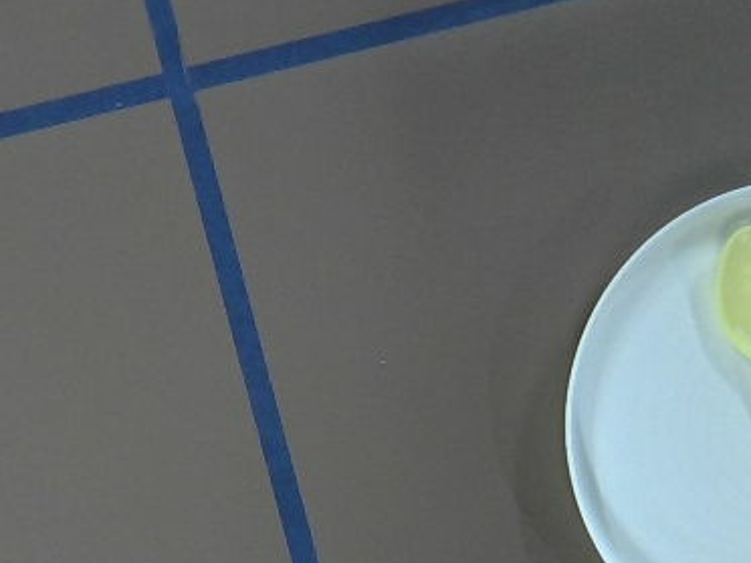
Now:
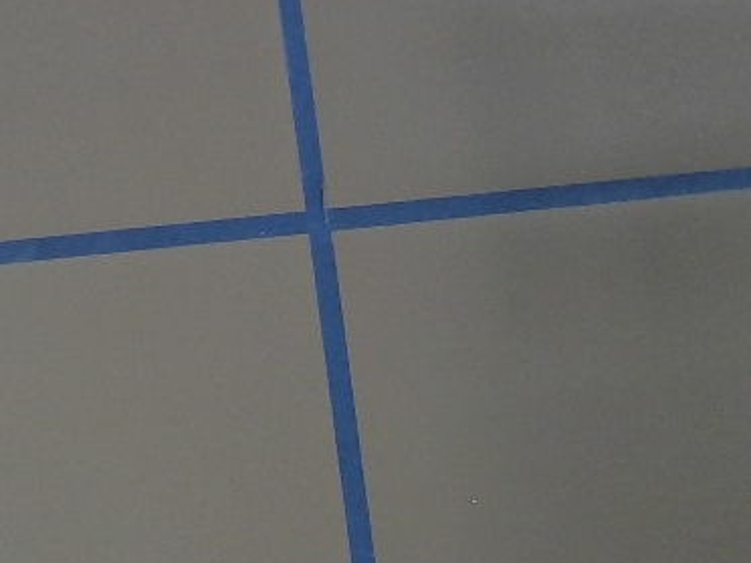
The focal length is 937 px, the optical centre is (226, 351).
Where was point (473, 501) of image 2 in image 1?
[382, 363]
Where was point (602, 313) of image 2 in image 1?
[500, 142]
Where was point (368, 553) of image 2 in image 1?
[278, 433]
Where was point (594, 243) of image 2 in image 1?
[483, 65]
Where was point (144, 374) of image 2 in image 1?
[11, 277]
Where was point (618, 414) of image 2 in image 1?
[527, 249]
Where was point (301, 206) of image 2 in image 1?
[158, 69]
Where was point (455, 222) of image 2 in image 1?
[329, 63]
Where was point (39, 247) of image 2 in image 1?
out of view
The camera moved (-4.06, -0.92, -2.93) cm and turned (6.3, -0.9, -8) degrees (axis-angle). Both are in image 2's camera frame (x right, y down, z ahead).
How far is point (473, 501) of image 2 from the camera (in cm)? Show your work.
In image 1: (382, 363)
Lens distortion: small
With the camera's turn undone = (382, 363) rotated by (-6.3, 0.9, 8) degrees = (388, 489)
Disparity in x = 388 − 473 = -85 px
Pixels from centre = 388 − 226 = 162 px
Depth = (focal length × move right − pixels from centre × move ahead) ÷ disparity = (937 × (-4.06) − 162 × (-2.93)) ÷ (-85) = (-3804.22 − (-474.66)) ÷ (-85) = -3329.56 ÷ (-85) = 39.2 cm
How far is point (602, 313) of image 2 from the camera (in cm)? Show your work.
In image 1: (500, 142)
Lens distortion: small
With the camera's turn undone = (500, 142) rotated by (-6.3, 0.9, 8) degrees = (531, 287)
Disparity in x = 531 − 602 = -71 px
Pixels from centre = 531 − 226 = 305 px
Depth = (focal length × move right − pixels from centre × move ahead) ÷ disparity = (937 × (-4.06) − 305 × (-2.93)) ÷ (-71) = (-3804.22 − (-893.65)) ÷ (-71) = -2910.57 ÷ (-71) = 41.0 cm
